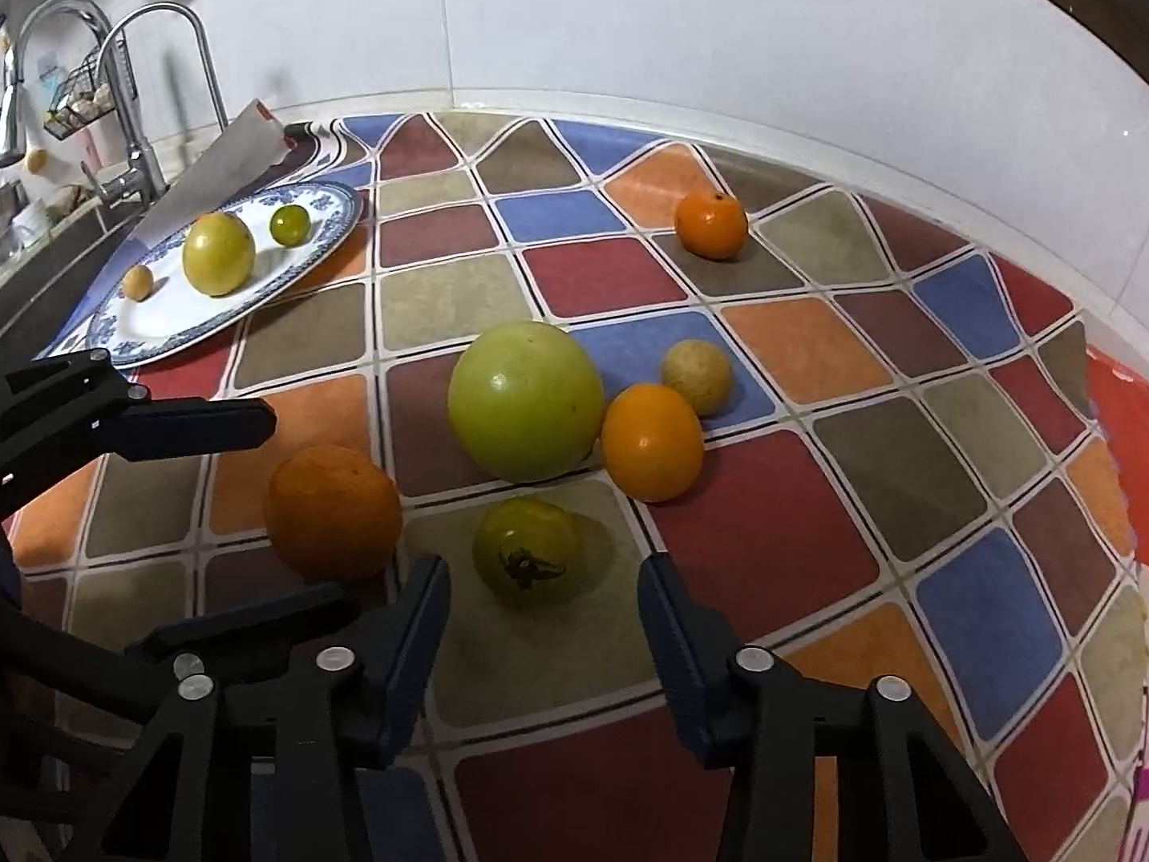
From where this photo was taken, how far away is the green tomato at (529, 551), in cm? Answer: 12.1 centimeters
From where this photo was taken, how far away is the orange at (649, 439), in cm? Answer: 14.0 centimeters
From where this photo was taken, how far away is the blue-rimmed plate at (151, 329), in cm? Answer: 23.4 centimeters
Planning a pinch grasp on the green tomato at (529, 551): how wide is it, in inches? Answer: 1.1 inches
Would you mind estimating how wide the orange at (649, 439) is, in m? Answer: 0.031 meters
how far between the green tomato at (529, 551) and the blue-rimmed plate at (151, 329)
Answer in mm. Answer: 284 millimeters
